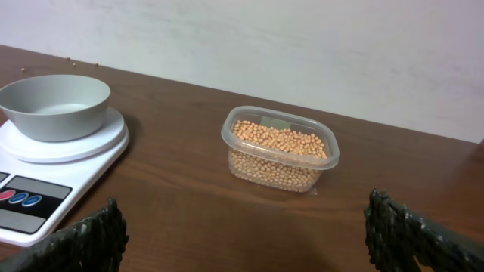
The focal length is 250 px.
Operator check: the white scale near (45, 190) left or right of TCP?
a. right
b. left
b.
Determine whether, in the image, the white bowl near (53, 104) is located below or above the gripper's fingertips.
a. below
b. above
b.
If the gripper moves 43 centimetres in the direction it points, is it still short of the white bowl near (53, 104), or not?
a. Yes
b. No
b.
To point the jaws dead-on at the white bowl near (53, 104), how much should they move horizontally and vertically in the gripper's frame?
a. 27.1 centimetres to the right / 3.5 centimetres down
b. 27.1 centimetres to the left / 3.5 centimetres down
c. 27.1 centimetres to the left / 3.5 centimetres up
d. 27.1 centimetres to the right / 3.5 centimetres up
b.
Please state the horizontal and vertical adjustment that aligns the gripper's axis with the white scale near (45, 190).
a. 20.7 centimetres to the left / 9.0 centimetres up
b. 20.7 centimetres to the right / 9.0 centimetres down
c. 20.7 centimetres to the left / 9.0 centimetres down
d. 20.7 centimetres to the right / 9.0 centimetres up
c.
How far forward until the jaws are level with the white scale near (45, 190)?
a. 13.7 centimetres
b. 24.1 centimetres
a.
